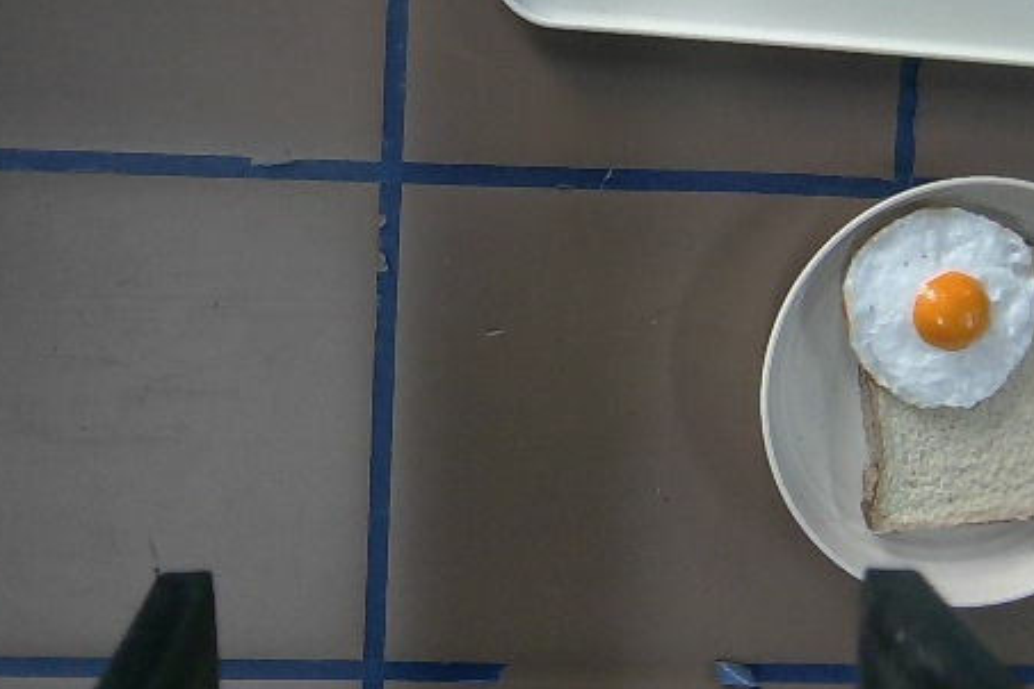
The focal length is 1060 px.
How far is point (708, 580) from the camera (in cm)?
51.1
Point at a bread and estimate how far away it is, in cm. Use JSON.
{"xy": [1012, 455], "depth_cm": 49.3}
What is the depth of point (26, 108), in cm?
48.0
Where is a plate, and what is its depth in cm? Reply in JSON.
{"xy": [996, 562], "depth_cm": 50.0}
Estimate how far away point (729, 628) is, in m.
0.513
